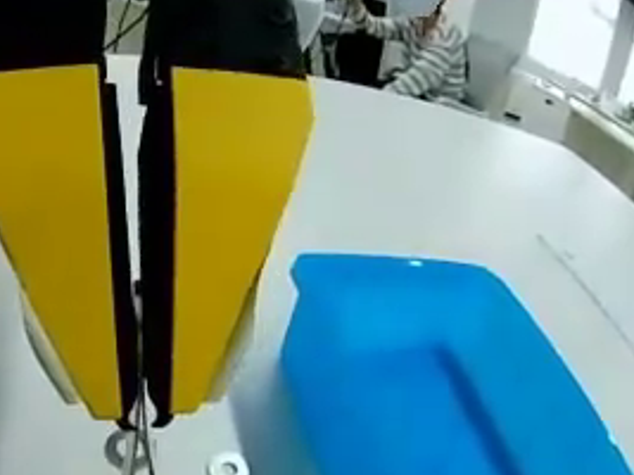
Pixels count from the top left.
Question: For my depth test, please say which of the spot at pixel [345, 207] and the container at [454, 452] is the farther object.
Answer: the spot at pixel [345, 207]

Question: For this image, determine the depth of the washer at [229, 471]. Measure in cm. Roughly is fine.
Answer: 17 centimeters

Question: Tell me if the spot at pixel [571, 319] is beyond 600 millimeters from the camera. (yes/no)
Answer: no

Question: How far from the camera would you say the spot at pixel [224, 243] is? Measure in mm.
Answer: 63 millimeters

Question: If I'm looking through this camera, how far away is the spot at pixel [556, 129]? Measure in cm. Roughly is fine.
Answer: 287 centimeters

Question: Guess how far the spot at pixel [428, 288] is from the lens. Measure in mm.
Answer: 252 millimeters

